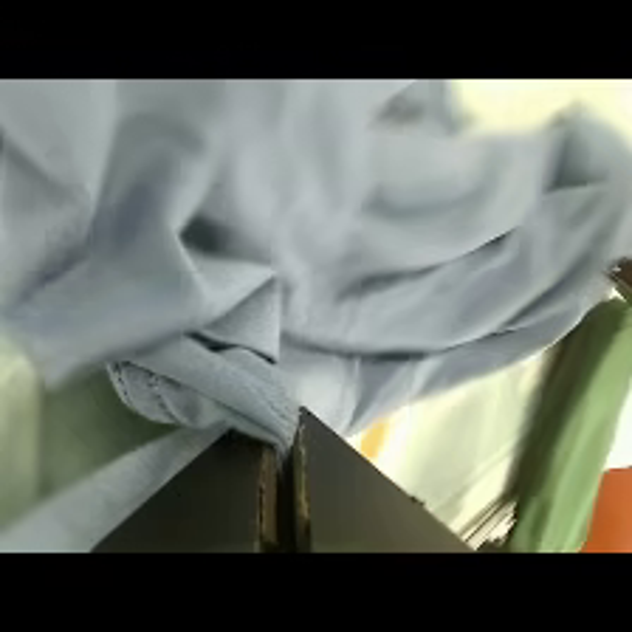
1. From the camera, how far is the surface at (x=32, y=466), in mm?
231mm.
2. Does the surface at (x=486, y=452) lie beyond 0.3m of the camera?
Yes.
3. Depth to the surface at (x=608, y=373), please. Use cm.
71cm.
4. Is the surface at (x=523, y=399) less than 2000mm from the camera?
Yes.
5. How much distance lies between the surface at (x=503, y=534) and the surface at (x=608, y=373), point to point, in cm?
21cm.
